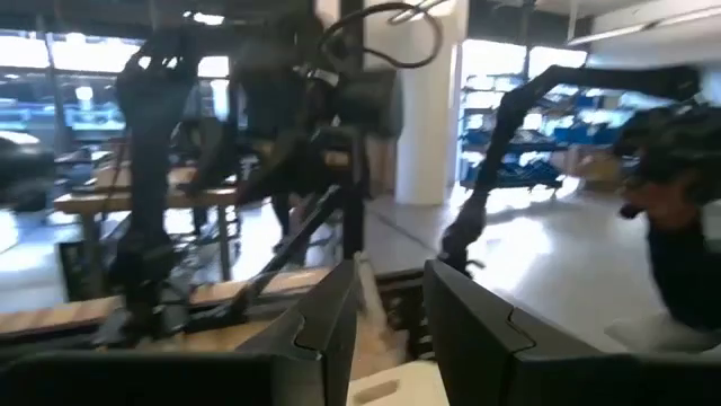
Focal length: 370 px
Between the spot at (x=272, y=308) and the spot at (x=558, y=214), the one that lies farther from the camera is the spot at (x=558, y=214).
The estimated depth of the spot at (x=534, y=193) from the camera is 5.2 metres.
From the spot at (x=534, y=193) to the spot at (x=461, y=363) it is 5.7 metres.
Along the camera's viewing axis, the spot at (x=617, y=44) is 4.9 metres out.
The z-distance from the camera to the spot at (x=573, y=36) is 5.2 metres.
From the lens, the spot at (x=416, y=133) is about 4.6 metres away.
